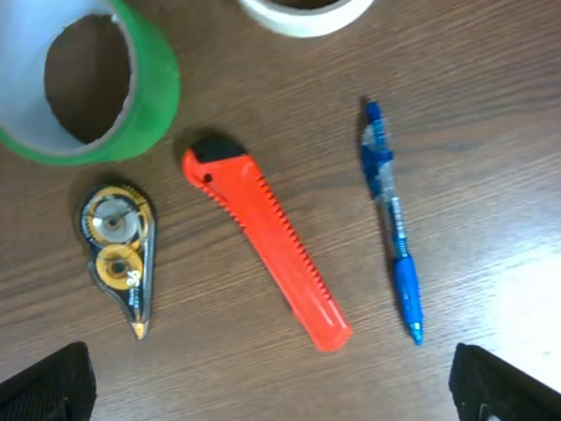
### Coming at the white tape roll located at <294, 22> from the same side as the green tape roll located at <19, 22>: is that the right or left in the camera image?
Left

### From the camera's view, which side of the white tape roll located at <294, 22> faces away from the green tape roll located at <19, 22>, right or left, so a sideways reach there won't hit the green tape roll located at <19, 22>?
Right

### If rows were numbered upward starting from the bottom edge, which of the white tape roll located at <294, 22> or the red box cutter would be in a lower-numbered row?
The red box cutter

